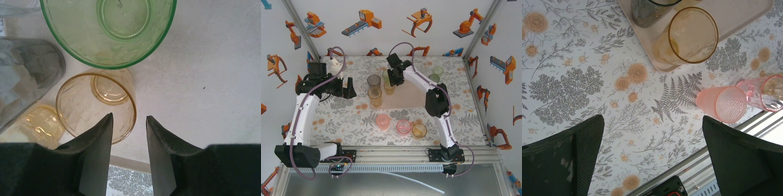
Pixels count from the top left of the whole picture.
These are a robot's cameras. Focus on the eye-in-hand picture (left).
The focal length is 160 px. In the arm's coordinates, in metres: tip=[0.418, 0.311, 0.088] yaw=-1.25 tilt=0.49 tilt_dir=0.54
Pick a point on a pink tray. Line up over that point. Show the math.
Pink tray: at (204, 61)
Going straight down, the gripper lands at: (136, 91)
Gap right in the picture ≈ 0.081 m
Gap up in the picture ≈ 0.042 m
Picture right, in the arm's axes = (cos(yaw), sin(yaw)) = (cos(-1.25), sin(-1.25)) = (0.315, -0.949)
Picture up, in the arm's axes = (-sin(yaw), cos(yaw)) = (0.949, 0.315)
Move = gap right * picture right + gap up * picture up = 0.081 * (0.315, -0.949) + 0.042 * (0.949, 0.315) = (0.065, -0.064) m
New position = tip + move = (0.418, 0.311) + (0.065, -0.064) = (0.483, 0.247) m
Length of the move = sqrt(0.065^2 + (-0.064)^2) = 0.091 m
Lined up before the move (within 0.02 m)? 0.091 >= 0.02, so no
